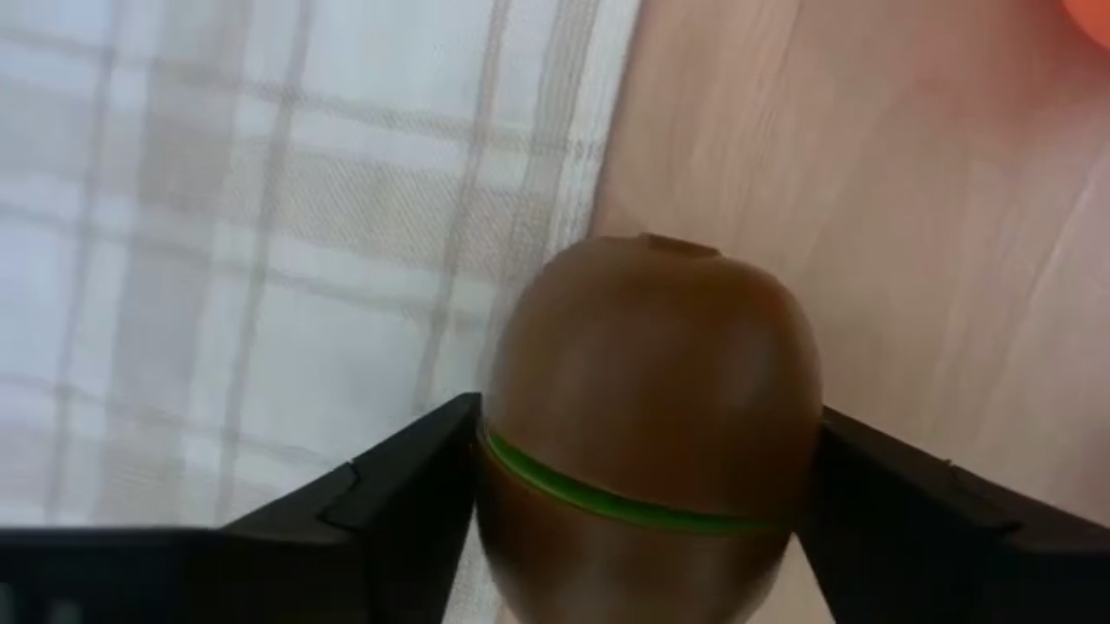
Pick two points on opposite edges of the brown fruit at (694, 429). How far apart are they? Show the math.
Actual size ≈ 4.9 cm
Opposite edges: (481, 429), (819, 429)
Size in the image = 819 − 481 = 338 px
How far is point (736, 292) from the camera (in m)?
0.078
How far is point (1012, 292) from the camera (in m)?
0.100
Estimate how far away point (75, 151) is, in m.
0.106
